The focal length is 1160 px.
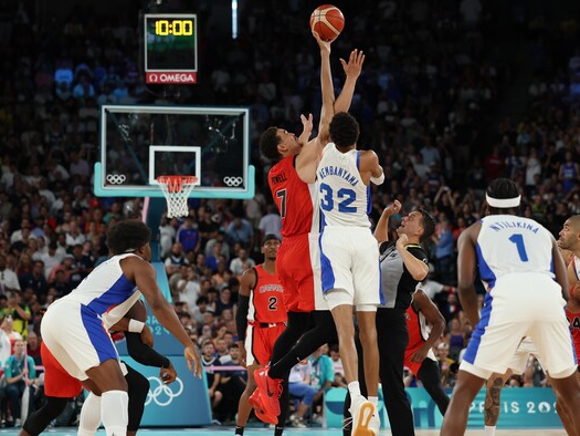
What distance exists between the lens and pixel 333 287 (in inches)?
347

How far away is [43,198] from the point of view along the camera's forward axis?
21.3m

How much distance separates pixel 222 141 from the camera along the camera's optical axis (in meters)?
14.9

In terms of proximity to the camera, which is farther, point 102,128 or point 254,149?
point 254,149

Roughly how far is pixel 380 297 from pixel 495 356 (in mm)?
1632

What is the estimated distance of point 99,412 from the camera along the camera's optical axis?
27.7 feet

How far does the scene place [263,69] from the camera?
25.5 metres

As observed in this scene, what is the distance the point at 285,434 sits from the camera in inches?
559

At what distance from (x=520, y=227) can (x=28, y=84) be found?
18.7m

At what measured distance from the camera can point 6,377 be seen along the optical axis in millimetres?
16103

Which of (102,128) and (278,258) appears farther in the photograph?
(102,128)

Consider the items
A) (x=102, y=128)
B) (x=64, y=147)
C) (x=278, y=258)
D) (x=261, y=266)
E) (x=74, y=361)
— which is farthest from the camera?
(x=64, y=147)

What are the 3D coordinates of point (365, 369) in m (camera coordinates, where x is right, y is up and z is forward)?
(0.57, -1.15, 8.82)

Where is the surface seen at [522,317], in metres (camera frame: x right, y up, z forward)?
(1.48, -0.63, 7.39)

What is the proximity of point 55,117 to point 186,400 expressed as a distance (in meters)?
9.93

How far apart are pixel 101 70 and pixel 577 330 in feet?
55.1

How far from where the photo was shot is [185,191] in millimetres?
14702

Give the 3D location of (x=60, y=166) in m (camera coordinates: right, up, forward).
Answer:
(-4.38, 0.98, 22.30)

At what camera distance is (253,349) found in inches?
481

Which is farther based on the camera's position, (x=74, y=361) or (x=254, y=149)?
(x=254, y=149)

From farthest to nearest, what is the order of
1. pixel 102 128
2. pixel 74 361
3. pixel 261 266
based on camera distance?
pixel 102 128 → pixel 261 266 → pixel 74 361

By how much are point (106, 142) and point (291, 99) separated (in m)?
10.4

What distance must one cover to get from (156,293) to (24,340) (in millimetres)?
9579
